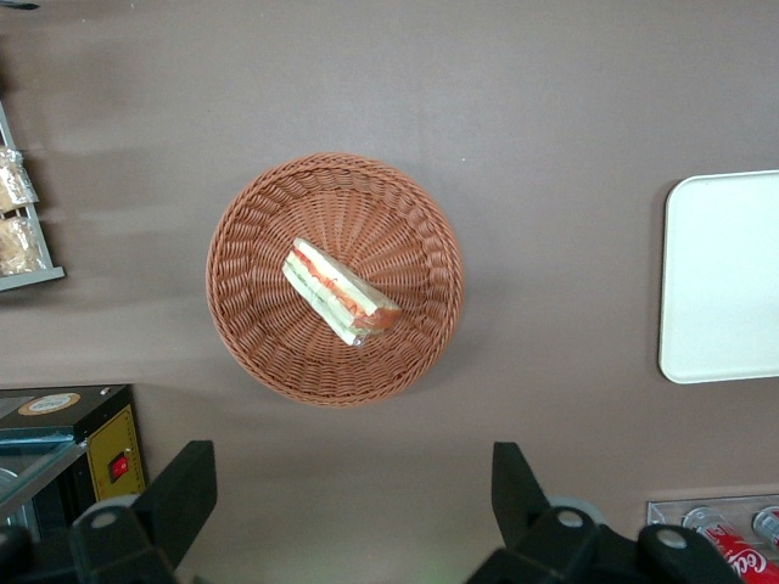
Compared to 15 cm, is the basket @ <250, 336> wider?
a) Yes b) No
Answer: a)
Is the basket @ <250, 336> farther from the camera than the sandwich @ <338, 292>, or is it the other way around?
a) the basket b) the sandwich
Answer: a)
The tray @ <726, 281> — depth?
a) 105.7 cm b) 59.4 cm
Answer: b)
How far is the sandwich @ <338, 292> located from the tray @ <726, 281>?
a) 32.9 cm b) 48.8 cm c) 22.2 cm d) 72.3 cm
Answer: b)
